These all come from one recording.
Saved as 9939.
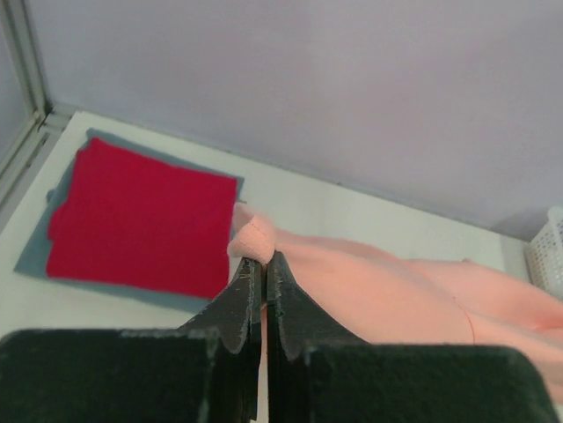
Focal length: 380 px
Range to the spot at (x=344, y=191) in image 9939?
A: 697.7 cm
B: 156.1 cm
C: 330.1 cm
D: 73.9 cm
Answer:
D
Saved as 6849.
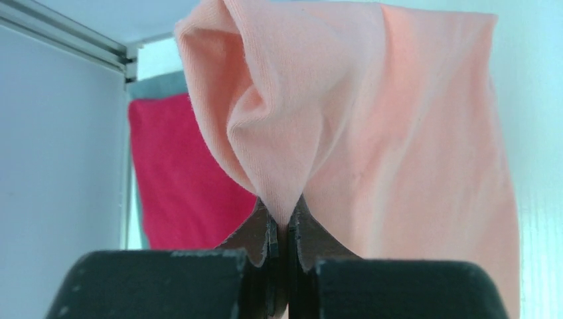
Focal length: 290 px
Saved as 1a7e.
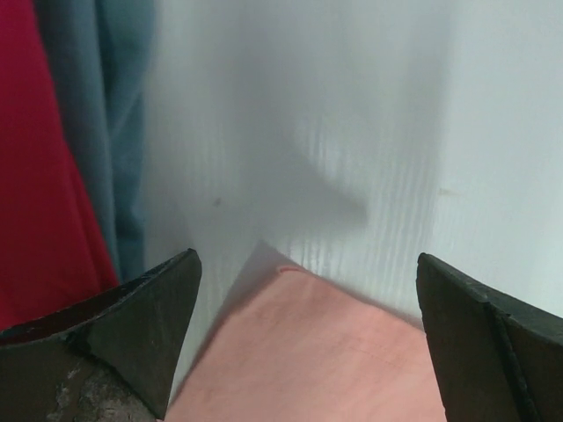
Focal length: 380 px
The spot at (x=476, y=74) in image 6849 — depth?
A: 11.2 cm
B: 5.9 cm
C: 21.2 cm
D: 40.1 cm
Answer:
C
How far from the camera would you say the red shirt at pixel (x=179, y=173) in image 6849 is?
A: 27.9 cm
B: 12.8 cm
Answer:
A
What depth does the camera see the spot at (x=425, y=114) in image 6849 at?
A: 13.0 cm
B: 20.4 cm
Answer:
B
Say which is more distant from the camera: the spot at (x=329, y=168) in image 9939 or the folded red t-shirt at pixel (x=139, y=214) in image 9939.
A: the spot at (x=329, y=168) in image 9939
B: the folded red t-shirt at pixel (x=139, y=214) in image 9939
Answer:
A
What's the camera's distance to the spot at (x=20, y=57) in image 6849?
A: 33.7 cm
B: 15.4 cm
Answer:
A
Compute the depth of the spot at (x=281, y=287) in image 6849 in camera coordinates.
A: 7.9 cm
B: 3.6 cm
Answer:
A
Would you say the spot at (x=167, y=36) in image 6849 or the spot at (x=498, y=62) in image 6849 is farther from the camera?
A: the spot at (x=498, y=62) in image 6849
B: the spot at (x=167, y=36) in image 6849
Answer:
B
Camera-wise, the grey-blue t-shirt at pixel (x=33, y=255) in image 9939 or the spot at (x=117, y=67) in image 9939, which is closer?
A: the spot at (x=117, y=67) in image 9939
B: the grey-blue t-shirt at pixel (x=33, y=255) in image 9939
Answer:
B
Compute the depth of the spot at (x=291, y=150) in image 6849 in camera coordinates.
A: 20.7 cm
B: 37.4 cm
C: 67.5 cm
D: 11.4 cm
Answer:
D
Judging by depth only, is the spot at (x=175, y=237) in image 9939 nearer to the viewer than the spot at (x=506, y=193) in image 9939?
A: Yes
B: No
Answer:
A
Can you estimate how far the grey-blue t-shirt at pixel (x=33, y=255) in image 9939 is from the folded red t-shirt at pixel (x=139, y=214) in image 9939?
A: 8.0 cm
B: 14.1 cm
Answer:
B
